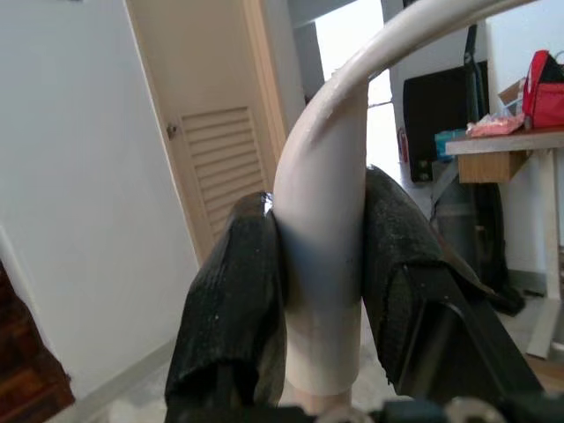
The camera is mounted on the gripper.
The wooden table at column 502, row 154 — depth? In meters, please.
0.871 m

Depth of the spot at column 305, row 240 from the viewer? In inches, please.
3.0 in

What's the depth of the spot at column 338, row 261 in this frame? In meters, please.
0.077 m

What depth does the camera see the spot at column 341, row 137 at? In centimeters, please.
6.6 cm

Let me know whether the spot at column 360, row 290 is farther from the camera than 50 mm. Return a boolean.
true

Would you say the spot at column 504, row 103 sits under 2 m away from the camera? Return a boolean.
true

